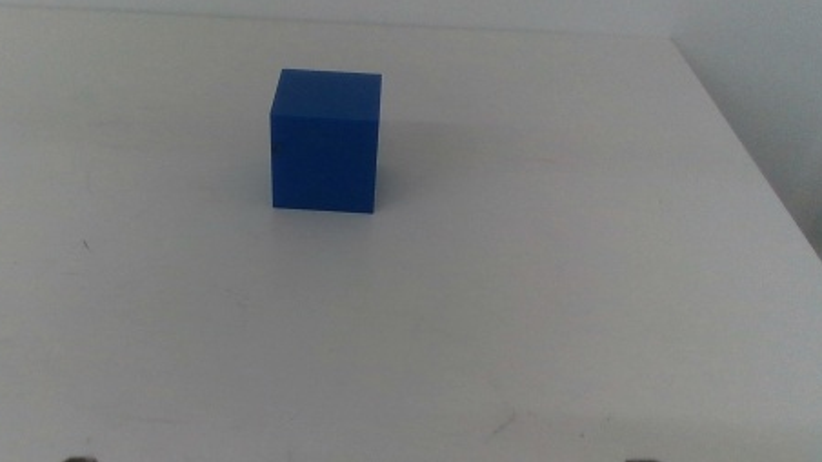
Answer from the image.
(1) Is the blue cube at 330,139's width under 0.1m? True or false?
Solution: true
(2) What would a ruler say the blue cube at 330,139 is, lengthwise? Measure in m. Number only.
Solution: 0.072
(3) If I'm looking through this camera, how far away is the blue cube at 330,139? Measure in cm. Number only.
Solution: 38.6
